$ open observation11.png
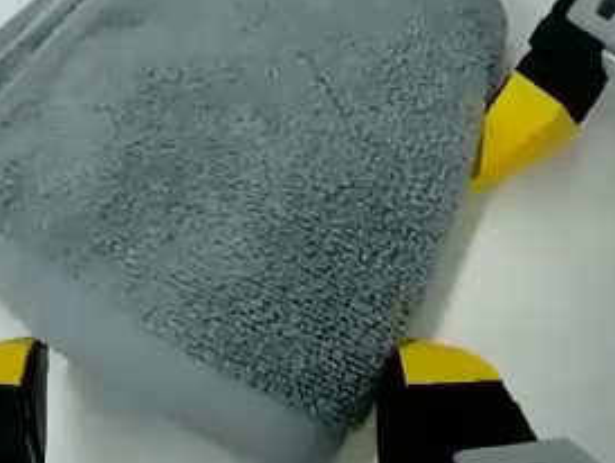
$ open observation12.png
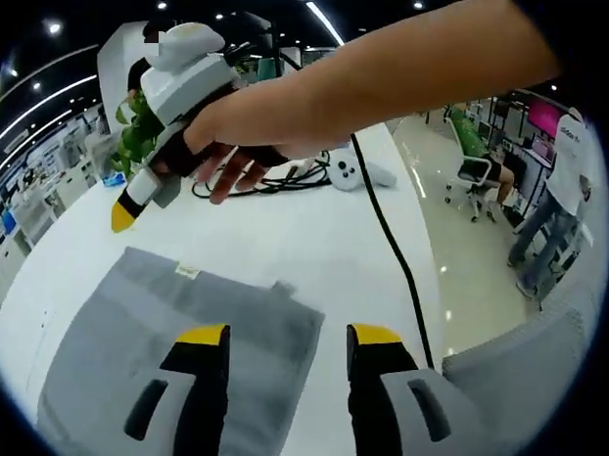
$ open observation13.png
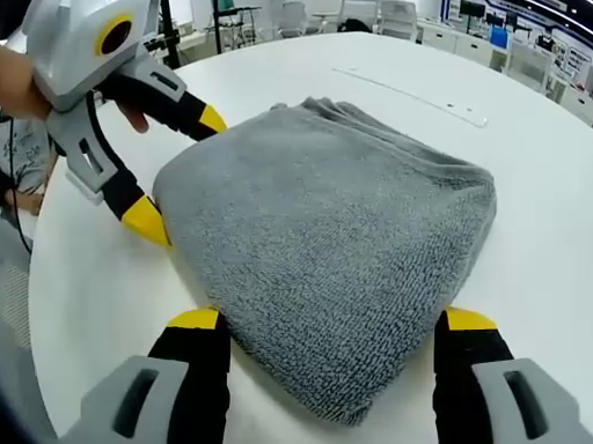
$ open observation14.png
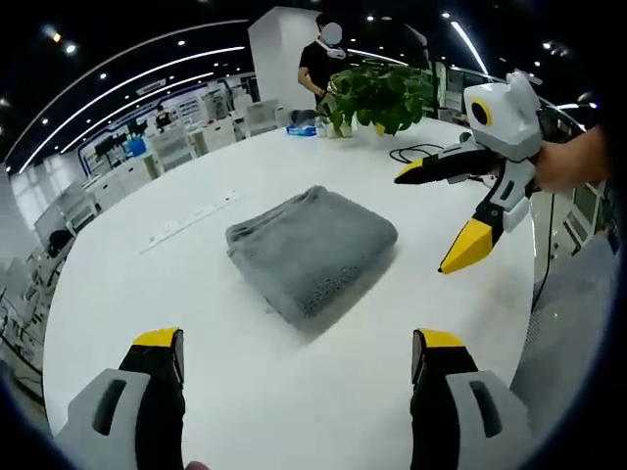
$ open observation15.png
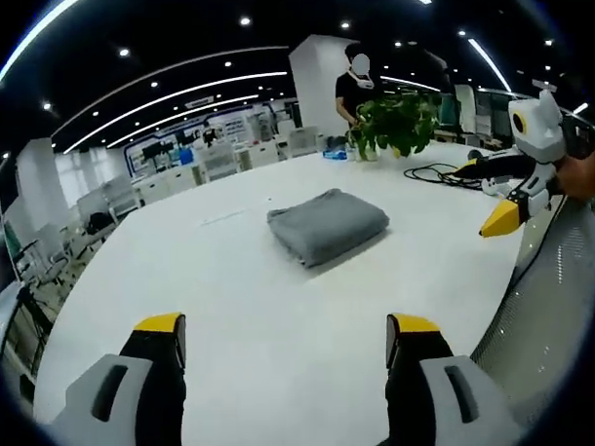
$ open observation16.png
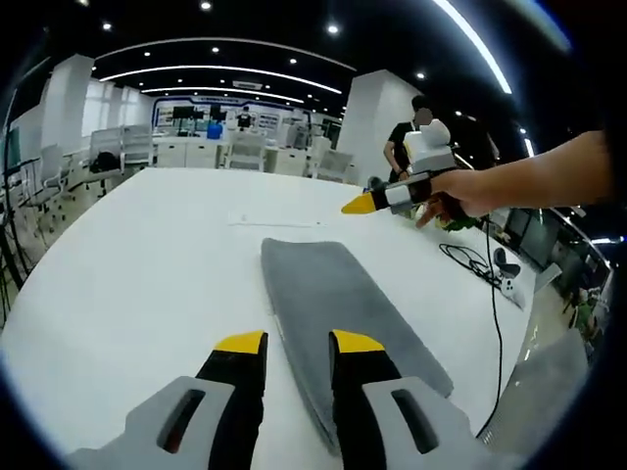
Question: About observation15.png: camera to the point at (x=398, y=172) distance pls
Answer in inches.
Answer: That's 27.0 in.

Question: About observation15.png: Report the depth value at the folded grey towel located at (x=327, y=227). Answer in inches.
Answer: I'd say 13.4 in.

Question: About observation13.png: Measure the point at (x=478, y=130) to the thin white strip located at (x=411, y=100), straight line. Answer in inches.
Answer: 4.2 in

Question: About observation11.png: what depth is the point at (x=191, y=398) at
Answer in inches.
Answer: I'd say 3.8 in.

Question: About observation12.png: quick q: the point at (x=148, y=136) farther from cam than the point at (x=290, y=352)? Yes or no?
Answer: yes

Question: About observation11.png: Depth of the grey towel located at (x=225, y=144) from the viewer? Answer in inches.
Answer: Somewhere near 4.7 in.

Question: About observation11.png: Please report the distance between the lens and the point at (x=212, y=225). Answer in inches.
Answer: Roughly 4.3 in.

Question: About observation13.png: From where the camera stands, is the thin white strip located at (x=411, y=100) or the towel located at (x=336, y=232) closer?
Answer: The towel is nearer the lens.

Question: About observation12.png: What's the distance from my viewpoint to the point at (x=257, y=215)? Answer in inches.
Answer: 13.0 in.

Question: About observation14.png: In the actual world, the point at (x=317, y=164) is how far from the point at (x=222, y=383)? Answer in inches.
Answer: Close to 21.0 in.

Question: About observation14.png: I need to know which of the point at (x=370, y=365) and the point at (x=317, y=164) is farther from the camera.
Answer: The point at (x=317, y=164).

